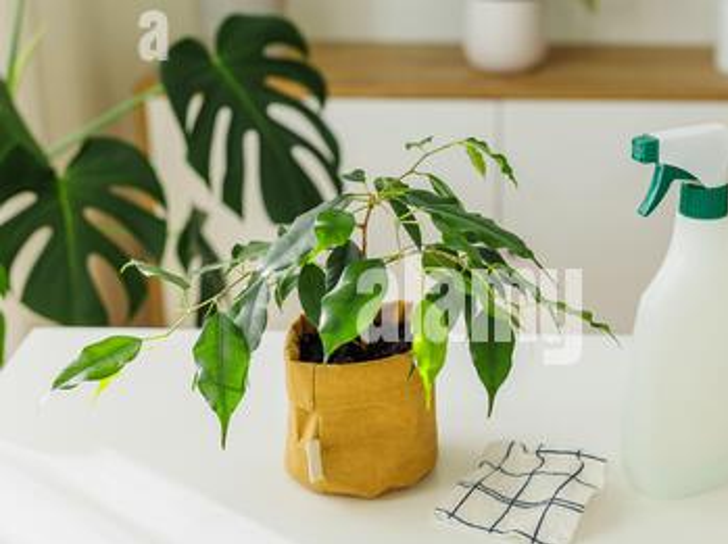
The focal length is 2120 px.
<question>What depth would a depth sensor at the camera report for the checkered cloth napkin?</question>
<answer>about 1.60 meters</answer>
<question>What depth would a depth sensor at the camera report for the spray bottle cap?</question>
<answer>about 1.52 meters</answer>
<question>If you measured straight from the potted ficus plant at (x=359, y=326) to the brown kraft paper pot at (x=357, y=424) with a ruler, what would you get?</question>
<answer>about 0.16 meters</answer>
